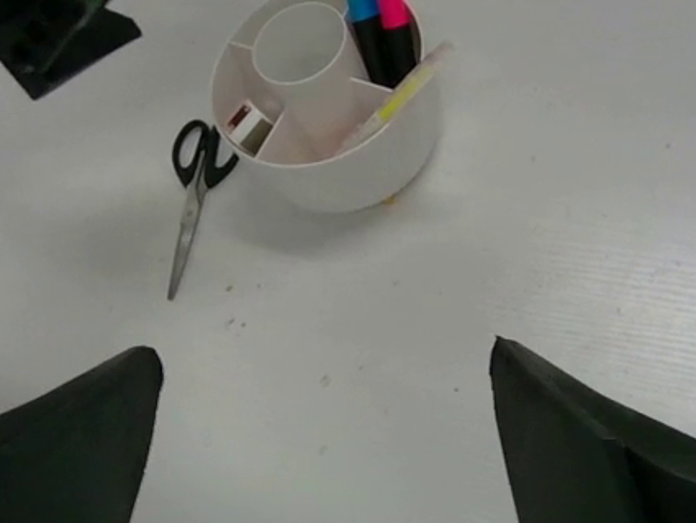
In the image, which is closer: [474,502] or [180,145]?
[474,502]

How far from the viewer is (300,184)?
41.9 centimetres

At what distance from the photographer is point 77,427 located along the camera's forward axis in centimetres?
10.4

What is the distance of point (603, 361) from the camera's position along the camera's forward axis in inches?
15.54

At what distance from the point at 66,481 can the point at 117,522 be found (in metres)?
0.026

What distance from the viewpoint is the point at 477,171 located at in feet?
1.529

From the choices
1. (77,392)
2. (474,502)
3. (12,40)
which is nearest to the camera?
(77,392)

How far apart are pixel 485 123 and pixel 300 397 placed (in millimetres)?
239

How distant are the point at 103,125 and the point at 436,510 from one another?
0.440m

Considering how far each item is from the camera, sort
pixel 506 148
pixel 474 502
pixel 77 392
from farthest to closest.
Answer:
pixel 506 148, pixel 474 502, pixel 77 392

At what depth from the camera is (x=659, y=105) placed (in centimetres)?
44.4

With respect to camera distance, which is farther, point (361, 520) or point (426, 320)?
point (426, 320)

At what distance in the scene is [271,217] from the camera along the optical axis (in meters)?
0.503

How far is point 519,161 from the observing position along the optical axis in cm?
45.9

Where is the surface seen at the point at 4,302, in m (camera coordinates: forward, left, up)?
(0.553, 0.297, -0.035)

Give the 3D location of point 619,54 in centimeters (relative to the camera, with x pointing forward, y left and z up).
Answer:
(46.6, -19.6, 14.9)

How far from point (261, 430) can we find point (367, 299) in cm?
11.7

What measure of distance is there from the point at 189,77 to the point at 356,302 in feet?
0.899

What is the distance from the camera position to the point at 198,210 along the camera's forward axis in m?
0.524

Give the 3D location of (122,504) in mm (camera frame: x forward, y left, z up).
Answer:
(124, 44, -47)

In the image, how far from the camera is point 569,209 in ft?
1.430

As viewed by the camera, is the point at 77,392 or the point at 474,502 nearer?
the point at 77,392

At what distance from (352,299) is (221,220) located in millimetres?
132
